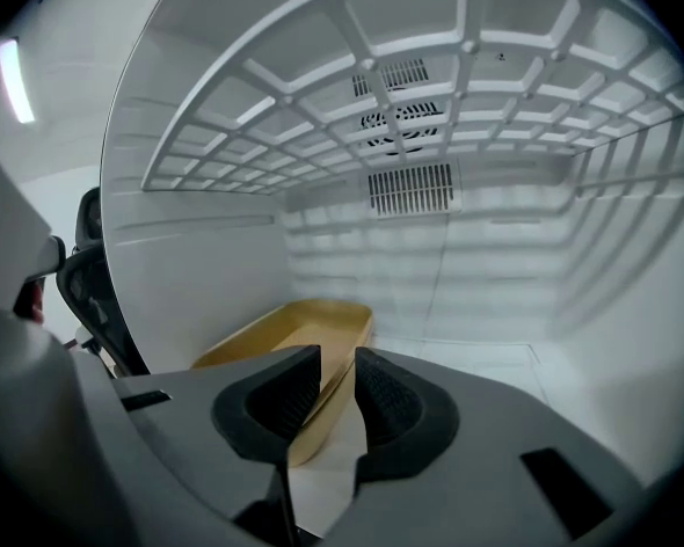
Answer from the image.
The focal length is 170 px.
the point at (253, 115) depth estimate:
6.0 cm.
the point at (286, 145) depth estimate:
9.7 cm.
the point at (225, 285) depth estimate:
17.5 cm.
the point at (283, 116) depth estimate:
19.2 cm.
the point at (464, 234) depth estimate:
15.8 cm.
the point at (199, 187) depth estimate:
13.4 cm.
